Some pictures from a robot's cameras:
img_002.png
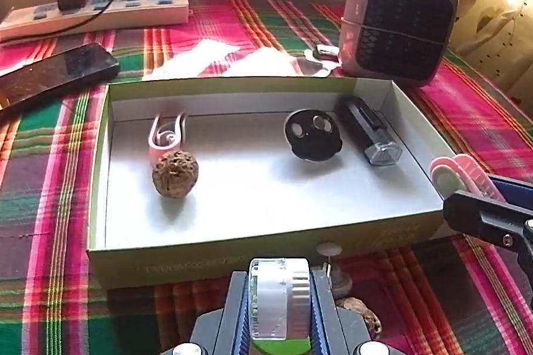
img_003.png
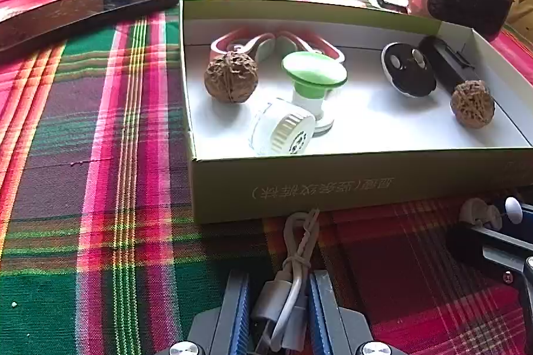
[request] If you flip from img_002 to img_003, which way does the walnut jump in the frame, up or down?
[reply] up
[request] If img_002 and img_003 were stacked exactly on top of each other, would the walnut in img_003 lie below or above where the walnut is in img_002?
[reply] above
